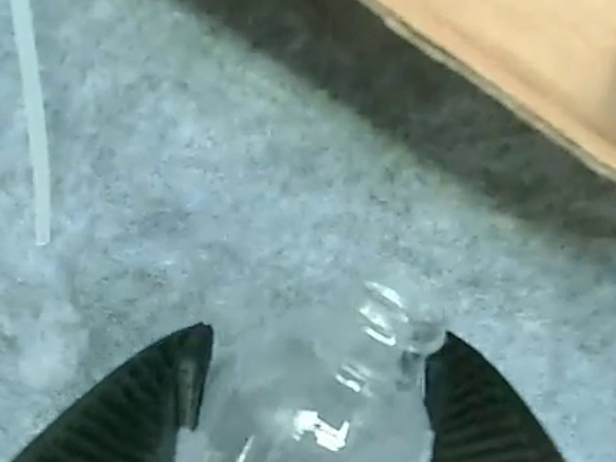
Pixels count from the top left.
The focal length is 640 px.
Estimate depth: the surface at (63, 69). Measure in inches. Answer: It's roughly 5.0 in from the lens.
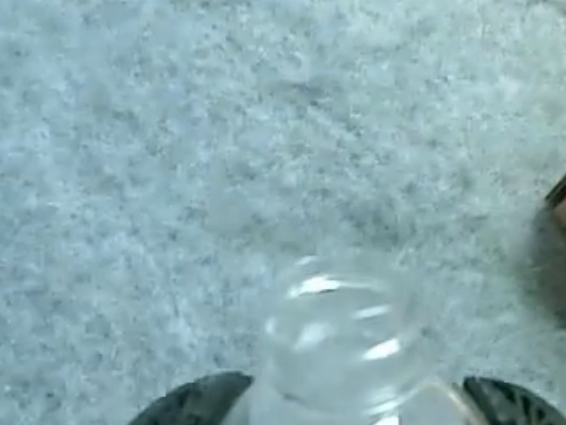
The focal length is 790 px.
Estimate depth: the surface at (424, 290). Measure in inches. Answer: It's roughly 8.0 in from the lens.
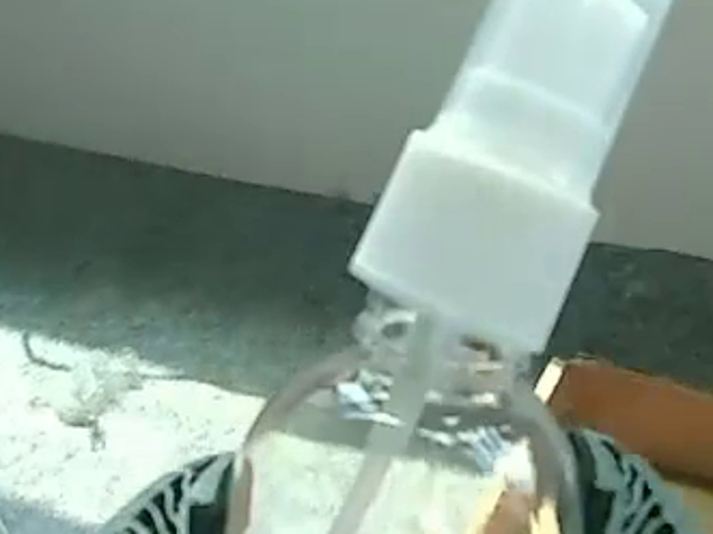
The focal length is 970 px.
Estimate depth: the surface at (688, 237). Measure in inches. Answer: It's roughly 17.1 in from the lens.
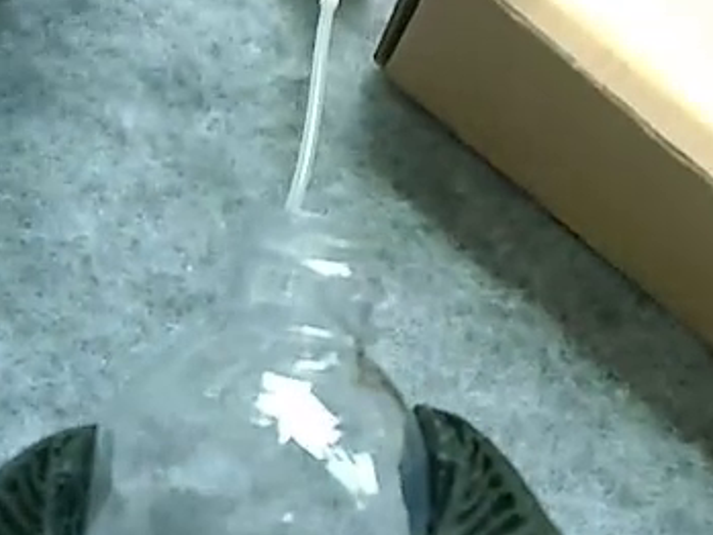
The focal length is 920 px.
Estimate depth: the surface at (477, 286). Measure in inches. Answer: It's roughly 7.9 in from the lens.
